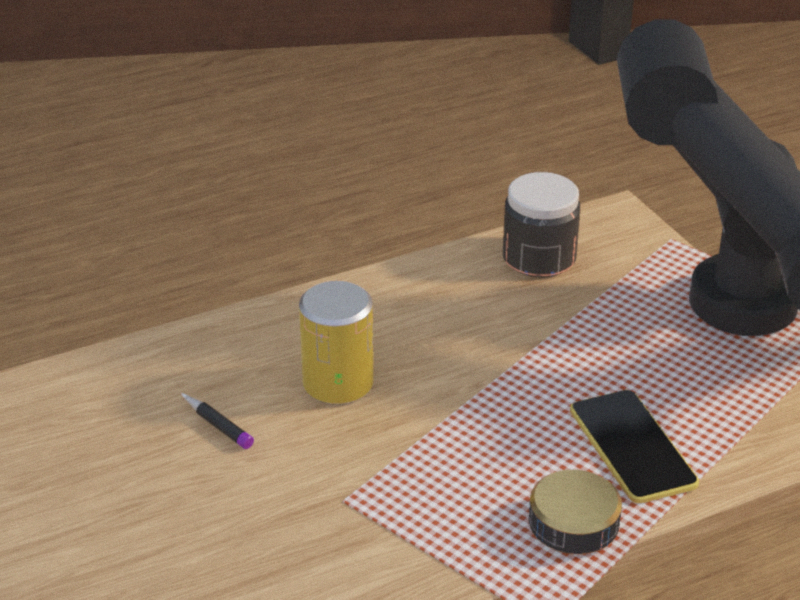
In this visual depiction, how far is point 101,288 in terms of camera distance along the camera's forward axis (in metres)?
3.312

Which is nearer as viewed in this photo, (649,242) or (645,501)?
(645,501)

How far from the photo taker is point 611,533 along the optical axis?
1438mm

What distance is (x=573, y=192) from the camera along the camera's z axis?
5.785ft

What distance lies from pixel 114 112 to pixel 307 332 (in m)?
2.472

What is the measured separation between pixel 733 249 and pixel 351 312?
1.399 feet

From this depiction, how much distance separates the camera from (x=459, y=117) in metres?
3.890

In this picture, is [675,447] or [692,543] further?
[692,543]

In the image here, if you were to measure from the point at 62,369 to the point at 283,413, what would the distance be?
9.79 inches

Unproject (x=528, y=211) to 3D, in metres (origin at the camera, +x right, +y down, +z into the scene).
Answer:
(0.143, -0.098, 1.743)

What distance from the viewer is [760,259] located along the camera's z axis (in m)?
1.668

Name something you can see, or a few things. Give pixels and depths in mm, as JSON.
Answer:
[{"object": "marker", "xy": [221, 422], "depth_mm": 1571}]

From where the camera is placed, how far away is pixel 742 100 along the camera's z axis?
3959mm

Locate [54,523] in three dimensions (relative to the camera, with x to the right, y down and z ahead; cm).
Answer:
(-32.5, 21.1, 147.6)

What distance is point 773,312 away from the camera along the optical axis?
168.4 centimetres

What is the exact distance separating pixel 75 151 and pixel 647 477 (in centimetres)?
252.3

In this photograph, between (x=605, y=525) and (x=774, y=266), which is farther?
(x=774, y=266)

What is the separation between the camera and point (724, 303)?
1692mm
